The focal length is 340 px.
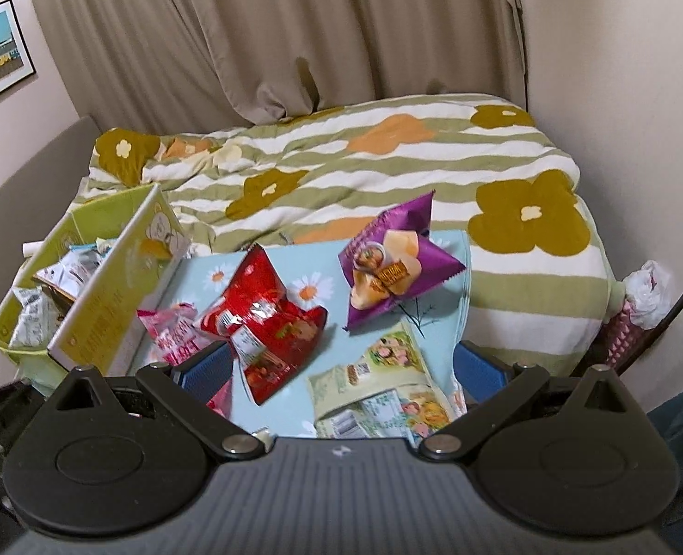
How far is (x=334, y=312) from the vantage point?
0.38 meters

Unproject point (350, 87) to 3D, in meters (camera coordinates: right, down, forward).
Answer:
(0.038, -0.797, 1.294)

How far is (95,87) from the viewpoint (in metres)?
1.24

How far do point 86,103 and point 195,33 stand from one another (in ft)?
2.62

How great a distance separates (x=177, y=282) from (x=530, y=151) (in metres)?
0.88

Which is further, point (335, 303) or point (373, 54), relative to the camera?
point (373, 54)

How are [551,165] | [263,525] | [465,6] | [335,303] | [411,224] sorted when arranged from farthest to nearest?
[465,6] > [551,165] > [335,303] > [411,224] > [263,525]

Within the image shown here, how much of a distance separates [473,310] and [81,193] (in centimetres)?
157.9

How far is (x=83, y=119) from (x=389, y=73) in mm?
1580

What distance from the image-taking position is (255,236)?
0.82m

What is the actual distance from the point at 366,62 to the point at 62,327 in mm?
1393

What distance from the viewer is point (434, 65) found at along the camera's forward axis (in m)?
1.17

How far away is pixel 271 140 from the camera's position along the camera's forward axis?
1.17 m

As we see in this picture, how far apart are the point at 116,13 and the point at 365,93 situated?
1282 millimetres

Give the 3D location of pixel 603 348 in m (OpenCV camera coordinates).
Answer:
(0.631, 0.178, 0.640)

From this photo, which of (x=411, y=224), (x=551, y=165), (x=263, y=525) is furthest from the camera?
(x=551, y=165)

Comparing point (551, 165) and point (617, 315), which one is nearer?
point (617, 315)

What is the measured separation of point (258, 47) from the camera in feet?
3.75

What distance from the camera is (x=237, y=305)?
323 millimetres

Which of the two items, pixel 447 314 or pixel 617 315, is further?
pixel 617 315

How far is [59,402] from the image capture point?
62 millimetres

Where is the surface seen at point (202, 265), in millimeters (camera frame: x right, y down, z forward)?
(-210, -17, 490)

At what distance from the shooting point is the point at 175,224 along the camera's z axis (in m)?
0.49
